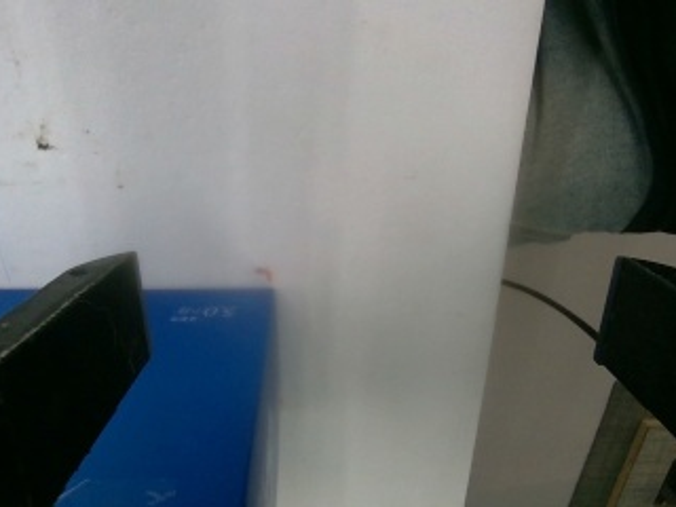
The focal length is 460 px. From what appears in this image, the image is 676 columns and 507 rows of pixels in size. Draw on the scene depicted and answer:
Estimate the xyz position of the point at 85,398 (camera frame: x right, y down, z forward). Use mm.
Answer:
(-41, 24, 73)

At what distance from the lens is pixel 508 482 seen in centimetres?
120.7

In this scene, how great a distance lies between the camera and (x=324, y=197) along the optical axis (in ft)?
0.84

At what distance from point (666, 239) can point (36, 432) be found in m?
1.15

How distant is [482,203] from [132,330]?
0.22 metres

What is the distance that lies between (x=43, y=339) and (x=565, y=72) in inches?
14.95

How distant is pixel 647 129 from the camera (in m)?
0.33

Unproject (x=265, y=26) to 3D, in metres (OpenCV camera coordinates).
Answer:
(-0.036, -0.110, 0.221)

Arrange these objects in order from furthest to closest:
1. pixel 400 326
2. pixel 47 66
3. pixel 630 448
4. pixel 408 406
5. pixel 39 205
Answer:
1. pixel 630 448
2. pixel 408 406
3. pixel 400 326
4. pixel 39 205
5. pixel 47 66

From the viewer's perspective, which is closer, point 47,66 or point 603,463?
point 47,66

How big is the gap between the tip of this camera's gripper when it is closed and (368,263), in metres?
0.16

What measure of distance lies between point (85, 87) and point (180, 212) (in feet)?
0.25

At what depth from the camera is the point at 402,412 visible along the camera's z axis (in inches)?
12.64

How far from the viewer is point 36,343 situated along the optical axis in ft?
0.20

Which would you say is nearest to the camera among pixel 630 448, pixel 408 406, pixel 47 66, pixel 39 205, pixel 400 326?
pixel 47 66

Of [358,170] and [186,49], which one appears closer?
[186,49]

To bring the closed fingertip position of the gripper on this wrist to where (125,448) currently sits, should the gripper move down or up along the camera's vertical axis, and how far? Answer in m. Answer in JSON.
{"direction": "down", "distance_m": 0.063}

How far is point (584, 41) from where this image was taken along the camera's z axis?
1.111 feet

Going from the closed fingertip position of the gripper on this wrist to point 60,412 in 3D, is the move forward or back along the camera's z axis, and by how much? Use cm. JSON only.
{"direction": "back", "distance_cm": 4.7}

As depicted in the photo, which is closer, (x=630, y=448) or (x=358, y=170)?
(x=358, y=170)

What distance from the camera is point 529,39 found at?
0.23 metres

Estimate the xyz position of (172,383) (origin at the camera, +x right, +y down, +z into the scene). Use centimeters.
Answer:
(-7.2, 5.6, 19.6)

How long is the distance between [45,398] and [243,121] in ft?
0.64

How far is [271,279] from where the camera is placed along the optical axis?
0.902 ft

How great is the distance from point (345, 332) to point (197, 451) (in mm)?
142

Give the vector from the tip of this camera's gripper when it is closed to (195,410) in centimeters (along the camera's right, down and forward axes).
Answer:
(-6.4, 5.5, 6.8)

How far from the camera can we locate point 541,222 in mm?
375
